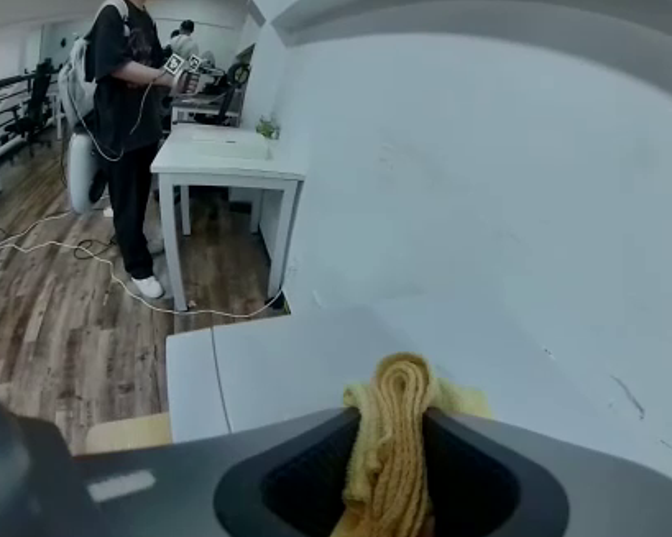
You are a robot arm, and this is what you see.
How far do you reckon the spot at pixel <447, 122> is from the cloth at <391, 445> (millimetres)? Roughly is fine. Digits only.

543

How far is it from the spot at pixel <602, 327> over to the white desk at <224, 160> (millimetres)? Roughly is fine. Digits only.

1267

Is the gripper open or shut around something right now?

The gripper is closed on a folded yellow cloth.

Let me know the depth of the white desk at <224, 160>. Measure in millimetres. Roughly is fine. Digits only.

1011

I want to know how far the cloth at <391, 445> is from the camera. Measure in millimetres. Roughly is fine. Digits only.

86

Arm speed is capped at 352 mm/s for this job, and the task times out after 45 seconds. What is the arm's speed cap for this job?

The arm's speed is capped at 352 mm/s.

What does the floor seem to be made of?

The floor seems to be made of wood or wood-look planks.

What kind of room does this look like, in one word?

Office

